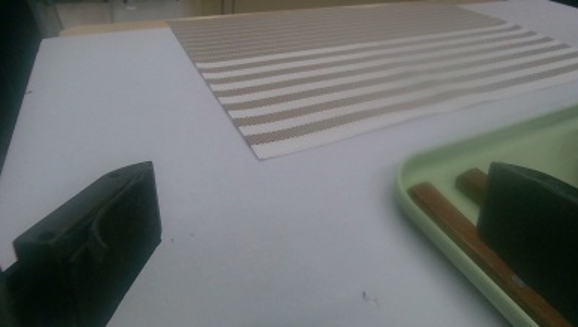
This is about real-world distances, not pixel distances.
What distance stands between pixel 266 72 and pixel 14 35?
1.181 m

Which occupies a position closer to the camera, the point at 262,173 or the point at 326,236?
the point at 326,236

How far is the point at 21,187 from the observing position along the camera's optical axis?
0.172 meters

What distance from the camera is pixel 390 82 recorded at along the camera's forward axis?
0.300 m

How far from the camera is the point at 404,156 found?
219 millimetres

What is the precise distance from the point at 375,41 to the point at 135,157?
305 mm

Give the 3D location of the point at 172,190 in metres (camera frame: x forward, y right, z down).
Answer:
(0.178, -0.065, 0.015)

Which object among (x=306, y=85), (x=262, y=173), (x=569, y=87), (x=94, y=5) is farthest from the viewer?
(x=94, y=5)

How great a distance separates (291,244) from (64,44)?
32.4cm

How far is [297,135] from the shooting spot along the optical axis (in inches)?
8.92

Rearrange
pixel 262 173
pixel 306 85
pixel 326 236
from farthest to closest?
1. pixel 306 85
2. pixel 262 173
3. pixel 326 236

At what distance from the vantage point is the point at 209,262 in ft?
0.481

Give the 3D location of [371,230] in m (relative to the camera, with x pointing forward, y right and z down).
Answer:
(0.167, 0.042, 0.035)

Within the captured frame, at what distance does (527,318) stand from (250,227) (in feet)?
0.394

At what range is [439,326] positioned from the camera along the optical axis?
13.2cm

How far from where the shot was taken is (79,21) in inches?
93.30

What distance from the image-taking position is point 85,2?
274.7 centimetres

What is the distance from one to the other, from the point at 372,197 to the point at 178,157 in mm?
119

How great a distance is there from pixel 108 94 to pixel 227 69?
4.05 inches

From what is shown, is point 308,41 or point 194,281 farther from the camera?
point 308,41

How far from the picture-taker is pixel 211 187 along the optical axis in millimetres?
182

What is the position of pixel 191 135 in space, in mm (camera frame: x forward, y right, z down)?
(218, -66, -19)

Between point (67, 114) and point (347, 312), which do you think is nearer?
point (347, 312)
